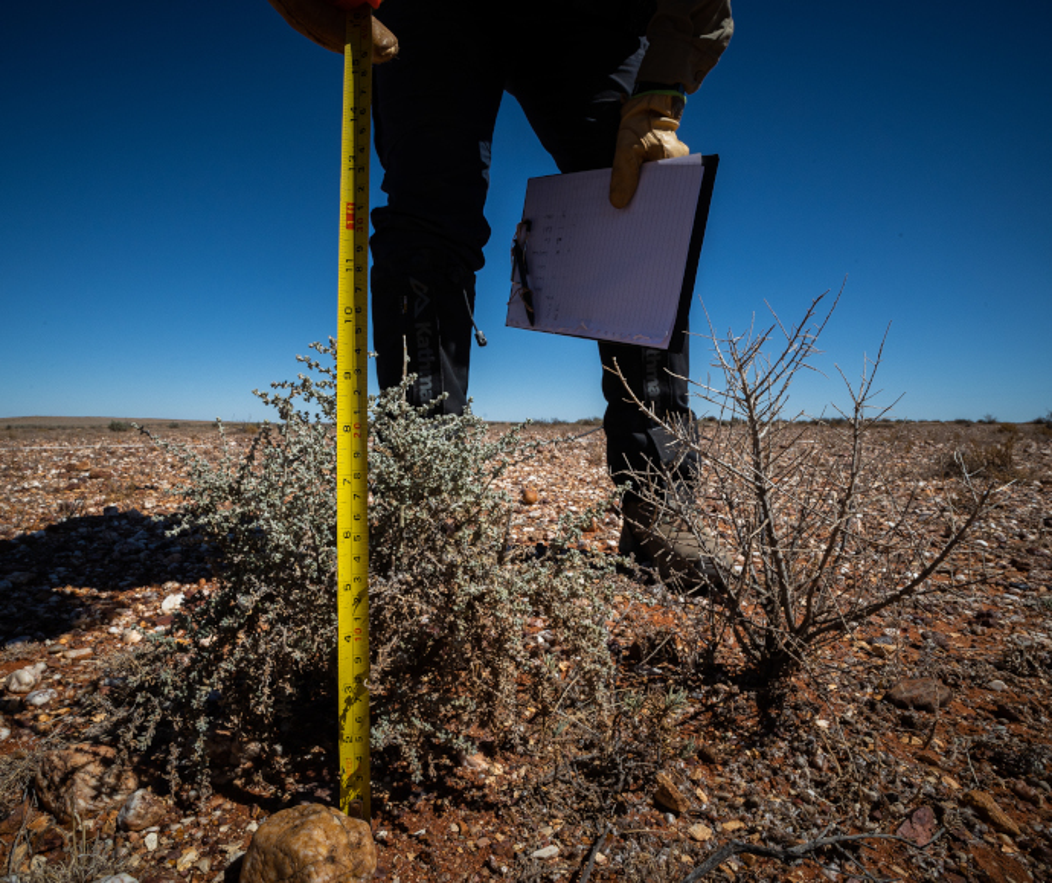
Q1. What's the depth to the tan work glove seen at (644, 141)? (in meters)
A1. 0.634 m

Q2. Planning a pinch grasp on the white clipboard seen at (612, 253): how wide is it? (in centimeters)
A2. 24.3 cm

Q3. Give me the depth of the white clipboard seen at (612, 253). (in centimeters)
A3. 68.8 cm

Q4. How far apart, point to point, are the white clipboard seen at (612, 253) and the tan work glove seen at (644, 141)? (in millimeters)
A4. 111 mm

